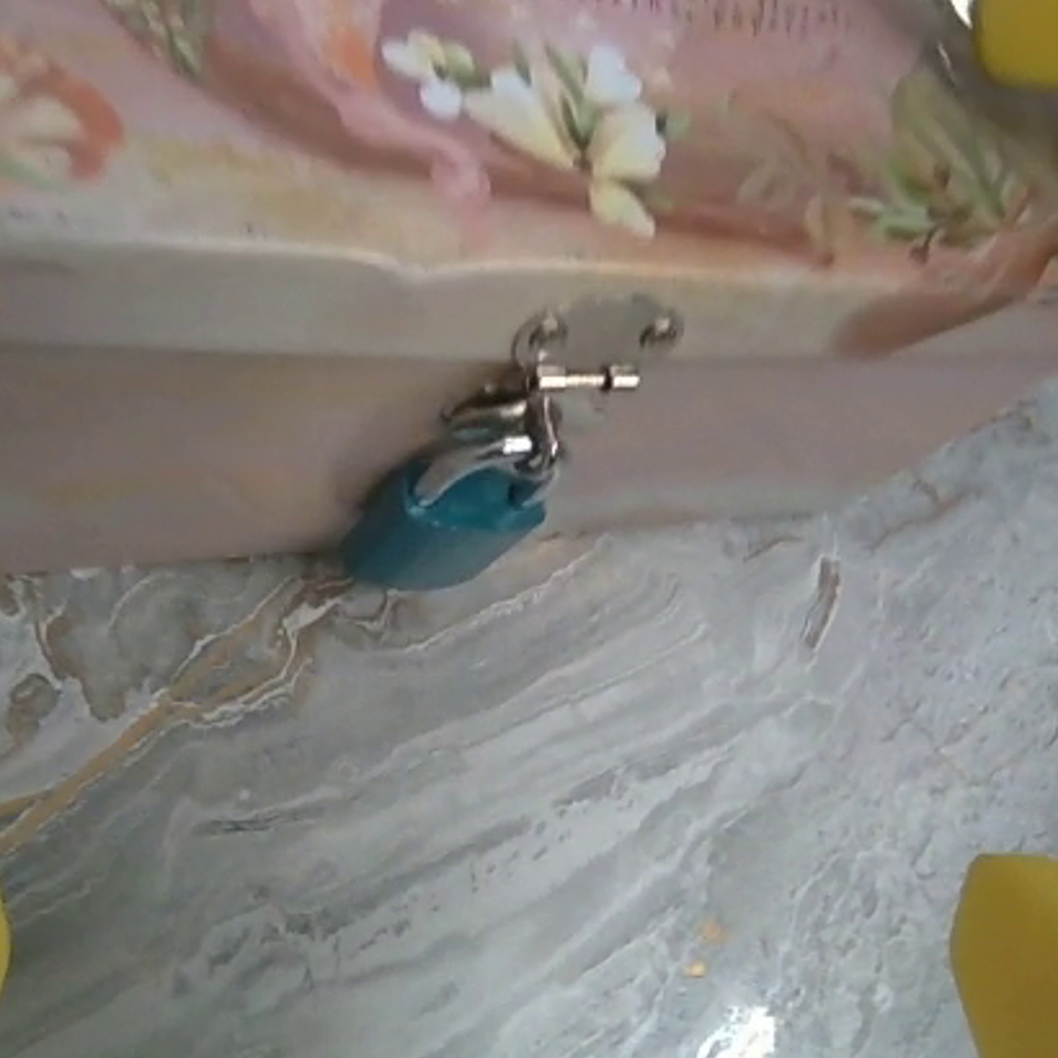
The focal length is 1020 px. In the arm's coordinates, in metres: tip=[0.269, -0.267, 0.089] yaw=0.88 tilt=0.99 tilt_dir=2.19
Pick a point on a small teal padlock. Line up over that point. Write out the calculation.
Small teal padlock: at (445, 527)
Where the gripper would land: (303, 975)
Offset right in the picture ≈ 0.008 m
Offset up in the picture ≈ 0.059 m
Picture right, in the arm's axes = (cos(yaw), sin(yaw)) = (cos(0.88), sin(0.88)) = (0.637, 0.771)
Picture up, in the arm's axes = (-sin(yaw), cos(yaw)) = (-0.771, 0.637)
Move = offset right · picture right + offset up · picture up = 0.008 · (0.637, 0.771) + 0.059 · (-0.771, 0.637) = (-0.040, 0.044) m
Target = tip + move = (0.269, -0.267) + (-0.040, 0.044) = (0.229, -0.223) m
Distance to move = √((-0.040)² + 0.044²) = 0.059 m
Lined up already (within 0.02 m)? 0.059 ≥ 0.02, so no
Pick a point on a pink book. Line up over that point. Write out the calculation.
Pink book: at (398, 119)
Where the gripper would land: (303, 975)
Offset right in the picture ≈ -0.016 m (measured in the arm's xy plane; from this camera angle, the point appears right of the landing spot)
Offset up in the picture ≈ 0.079 m
Picture right, in the arm's axes = (cos(yaw), sin(yaw)) = (cos(0.88), sin(0.88)) = (0.637, 0.771)
Picture up, in the arm's axes = (-sin(yaw), cos(yaw)) = (-0.771, 0.637)
Move = offset right · picture right + offset up · picture up = -0.016 · (0.637, 0.771) + 0.079 · (-0.771, 0.637) = (-0.071, 0.038) m
Target = tip + move = (0.269, -0.267) + (-0.071, 0.038) = (0.198, -0.229) m
Distance to move = √((-0.071)² + 0.038²) = 0.081 m
Lined up already (within 0.02 m)? 0.081 ≥ 0.02, so no
